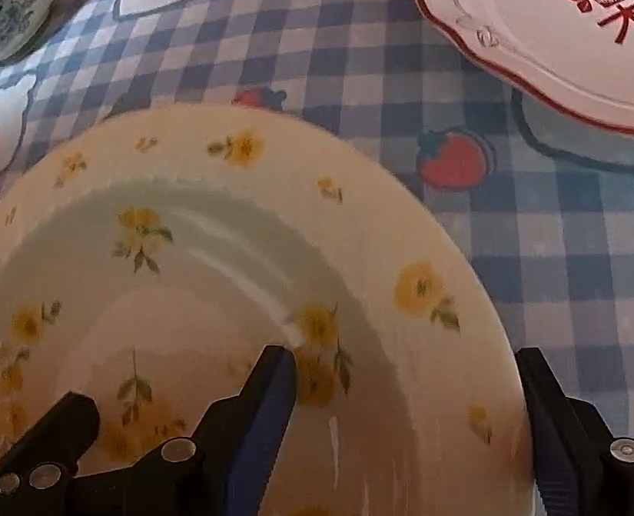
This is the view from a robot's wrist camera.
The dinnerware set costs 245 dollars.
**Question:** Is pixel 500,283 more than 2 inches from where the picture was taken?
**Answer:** yes

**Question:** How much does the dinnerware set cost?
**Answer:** It costs 245 dollars.

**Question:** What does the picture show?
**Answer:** Black gripper fingers are at a plate with yellow flowers on a blue and white checked tablecloth, with a red-rimmed dish nearby.

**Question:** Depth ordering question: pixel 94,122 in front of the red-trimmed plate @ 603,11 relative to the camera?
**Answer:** no

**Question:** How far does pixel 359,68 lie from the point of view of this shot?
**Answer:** 6.5 inches

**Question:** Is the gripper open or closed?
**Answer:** It is open

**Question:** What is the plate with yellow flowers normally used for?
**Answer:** Serving food

